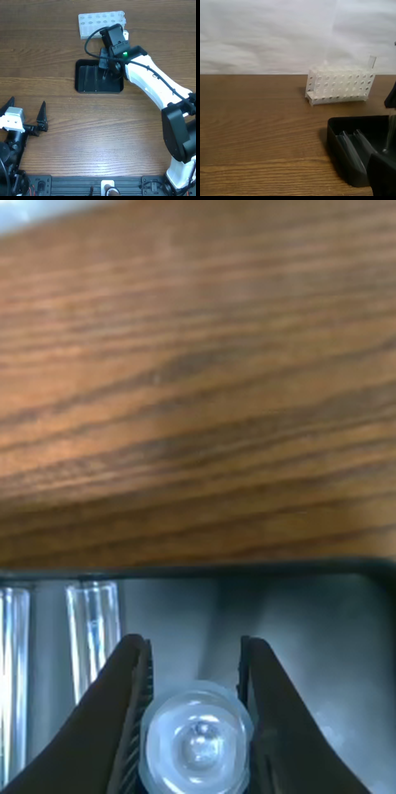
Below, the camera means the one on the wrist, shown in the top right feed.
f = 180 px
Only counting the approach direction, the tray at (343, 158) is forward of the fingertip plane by 14.8 centimeters.
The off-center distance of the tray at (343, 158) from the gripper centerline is 10.1 centimeters right.
